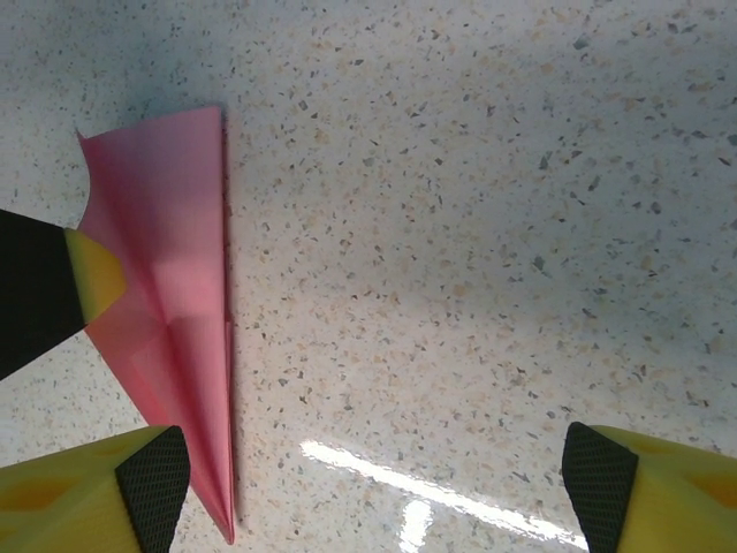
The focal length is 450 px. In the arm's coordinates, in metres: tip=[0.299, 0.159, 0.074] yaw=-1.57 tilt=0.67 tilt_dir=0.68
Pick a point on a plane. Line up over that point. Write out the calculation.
Plane: at (173, 334)
Spot straight below the gripper: (463, 390)
Offset right in the image ~ -0.139 m
Offset up in the image ~ 0.016 m
Image right, in the arm's axes = (cos(yaw), sin(yaw)) = (cos(-1.57), sin(-1.57)) = (0.001, -1.000)
Image up, in the arm's axes = (-sin(yaw), cos(yaw)) = (1.000, 0.001)
Move = offset right * image right + offset up * image up = -0.139 * (0.001, -1.000) + 0.016 * (1.000, 0.001) = (0.016, 0.139) m
Target = tip + move = (0.299, 0.159) + (0.016, 0.139) = (0.315, 0.298) m
Distance to move = sqrt(0.016**2 + 0.139**2) = 0.140 m
Lined up before moving (within 0.02 m)? 0.140 >= 0.02, so no
